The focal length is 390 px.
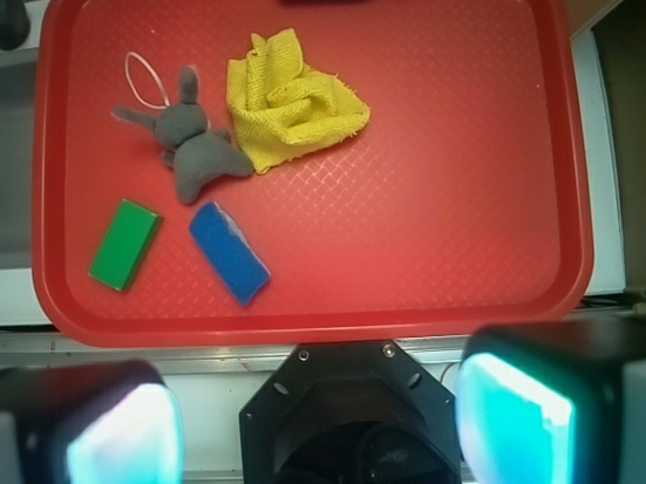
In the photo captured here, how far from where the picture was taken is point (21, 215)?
27.9 centimetres

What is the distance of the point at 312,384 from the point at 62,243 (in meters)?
0.208

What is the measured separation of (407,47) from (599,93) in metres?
0.164

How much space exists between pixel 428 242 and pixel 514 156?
9.5 centimetres

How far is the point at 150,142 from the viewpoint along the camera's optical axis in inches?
11.09

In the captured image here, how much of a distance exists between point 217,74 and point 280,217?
0.386ft

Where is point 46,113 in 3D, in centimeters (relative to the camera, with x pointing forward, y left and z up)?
(27.1, 20.3, 9.5)

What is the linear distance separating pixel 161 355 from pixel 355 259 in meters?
0.156

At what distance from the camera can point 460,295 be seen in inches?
11.14

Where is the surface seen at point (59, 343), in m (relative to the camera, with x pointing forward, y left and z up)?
(0.275, 0.196, -0.076)

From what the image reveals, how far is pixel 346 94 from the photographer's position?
259 mm

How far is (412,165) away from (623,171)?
0.172m

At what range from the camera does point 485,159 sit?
29.0cm

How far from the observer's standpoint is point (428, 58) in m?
0.293

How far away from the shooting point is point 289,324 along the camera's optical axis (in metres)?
0.269

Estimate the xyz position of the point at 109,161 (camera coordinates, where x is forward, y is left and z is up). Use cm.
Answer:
(28.0, 15.7, 6.0)

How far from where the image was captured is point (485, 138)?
291 millimetres

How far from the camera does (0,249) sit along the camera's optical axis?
0.908 feet

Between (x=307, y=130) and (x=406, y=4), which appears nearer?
(x=307, y=130)
